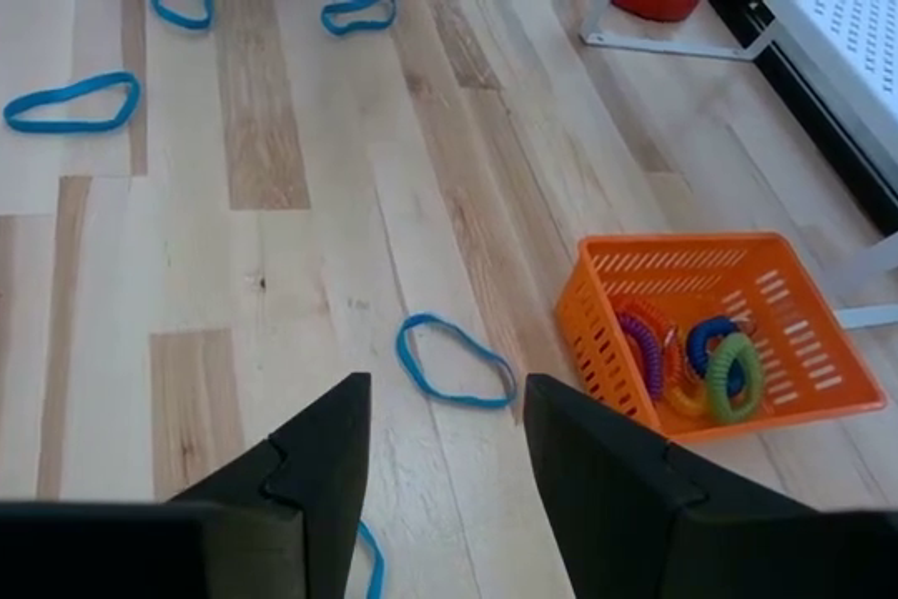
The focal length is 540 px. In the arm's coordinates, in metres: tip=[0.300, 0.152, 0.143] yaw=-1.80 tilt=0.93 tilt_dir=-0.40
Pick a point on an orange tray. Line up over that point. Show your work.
Orange tray: at (705, 275)
Spot straight below the gripper: (341, 527)
Gap right in the picture: about 0.219 m
Gap up in the picture: about 0.155 m
Picture right, in the arm's axes = (cos(yaw), sin(yaw)) = (cos(-1.80), sin(-1.80)) = (-0.227, -0.974)
Picture up, in the arm's axes = (-sin(yaw), cos(yaw)) = (0.974, -0.227)
Move = gap right * picture right + gap up * picture up = 0.219 * (-0.227, -0.974) + 0.155 * (0.974, -0.227) = (0.101, -0.248) m
Target = tip + move = (0.300, 0.152) + (0.101, -0.248) = (0.401, -0.096) m
Length of the move = sqrt(0.101^2 + (-0.248)^2) = 0.268 m
Lined up already (within 0.02 m)? 0.268 >= 0.02, so no
